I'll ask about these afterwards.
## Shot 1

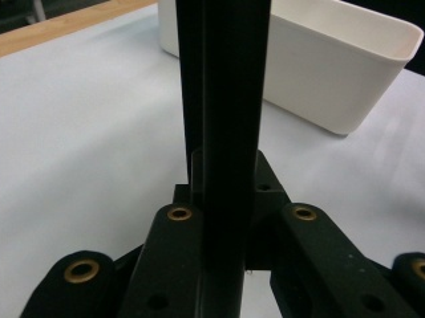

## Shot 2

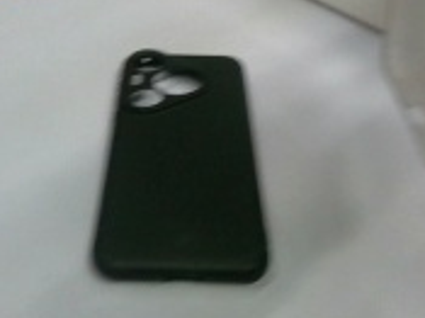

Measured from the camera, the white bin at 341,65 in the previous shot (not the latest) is 264mm away.
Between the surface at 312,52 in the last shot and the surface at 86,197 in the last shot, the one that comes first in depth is the surface at 86,197 in the last shot.
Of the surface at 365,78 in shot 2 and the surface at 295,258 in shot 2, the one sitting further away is the surface at 365,78 in shot 2.
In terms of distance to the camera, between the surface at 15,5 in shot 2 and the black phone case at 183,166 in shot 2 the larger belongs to the surface at 15,5 in shot 2.
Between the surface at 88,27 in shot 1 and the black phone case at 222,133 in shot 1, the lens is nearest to the black phone case at 222,133 in shot 1.
